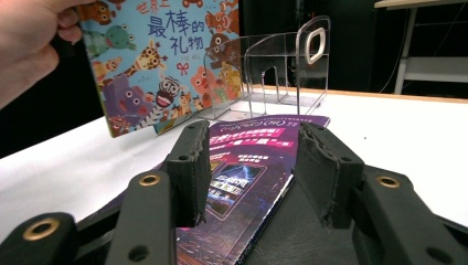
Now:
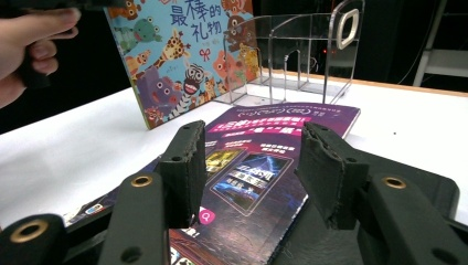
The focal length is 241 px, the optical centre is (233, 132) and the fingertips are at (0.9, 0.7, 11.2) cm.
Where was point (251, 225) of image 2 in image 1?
[226, 228]
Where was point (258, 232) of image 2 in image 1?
[232, 233]
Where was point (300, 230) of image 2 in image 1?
[271, 229]
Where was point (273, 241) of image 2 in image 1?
[244, 240]
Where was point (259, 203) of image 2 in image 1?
[234, 208]
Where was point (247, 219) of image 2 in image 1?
[223, 222]
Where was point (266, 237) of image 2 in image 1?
[239, 237]
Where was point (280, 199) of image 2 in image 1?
[253, 203]
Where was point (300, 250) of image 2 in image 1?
[270, 246]
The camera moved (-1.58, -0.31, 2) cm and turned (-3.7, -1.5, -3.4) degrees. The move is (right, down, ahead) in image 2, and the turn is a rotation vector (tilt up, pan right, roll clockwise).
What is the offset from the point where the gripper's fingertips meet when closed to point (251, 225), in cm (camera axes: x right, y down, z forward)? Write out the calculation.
Same point in image 1: (226, 228)
Lens distortion: small
With the camera's turn undone = (226, 228) rotated by (3.7, 1.5, 3.4) degrees = (227, 210)
Disparity in x = 227 − 251 = -24 px
Pixels from centre = 227 − 233 = -6 px
Depth = (focal length × move right − pixels from centre × move ahead) / disparity = (241 × (-1.58) − (-6) × 2) / (-24) = (-380.78 − (-12)) / (-24) = -368.78 / (-24) = 15.4 cm
Right of the camera = (x − centre x) × depth / focal length = (251 − 233) × 15.4 / 241 = 1.2 cm
Down from the camera = (y − centre y) × depth / focal length = (225 − 132) × 15.4 / 241 = 5.9 cm
Offset = (right, down, depth) − fingertips = (1.2, 5.9, 15.4) − (0.9, 0.7, 11.2) = (0.3, 5.2, 4.2) cm
Between the fingers? no
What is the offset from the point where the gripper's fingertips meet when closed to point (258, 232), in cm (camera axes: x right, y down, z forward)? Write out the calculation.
Same point in image 1: (232, 233)
Lens distortion: small
With the camera's turn undone = (232, 233) rotated by (3.7, 1.5, 3.4) degrees = (233, 215)
Disparity in x = 233 − 258 = -25 px
Pixels from centre = 233 − 233 = 0 px
Depth = (focal length × move right − pixels from centre × move ahead) / disparity = (241 × (-1.58) − 0 × 2) / (-25) = (-380.78 − 0) / (-25) = -380.78 / (-25) = 15.2 cm
Right of the camera = (x − centre x) × depth / focal length = (258 − 233) × 15.2 / 241 = 1.6 cm
Down from the camera = (y − centre y) × depth / focal length = (232 − 132) × 15.2 / 241 = 6.3 cm
Offset = (right, down, depth) − fingertips = (1.6, 6.3, 15.2) − (0.9, 0.7, 11.2) = (0.7, 5.6, 4.0) cm
Between the fingers? no
